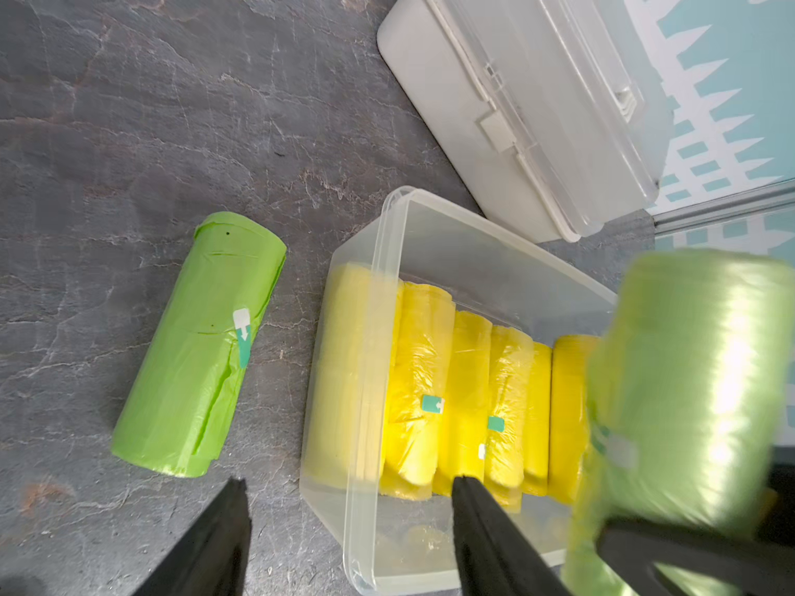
The storage box at (531, 83): nearer than 20 centimetres to the end effector's fingertips?
No.
The slim yellow roll at (573, 348): nearer than 10 centimetres to the end effector's fingertips?
No.
The green roll at (172, 426): nearer than 20 centimetres to the end effector's fingertips?
Yes.
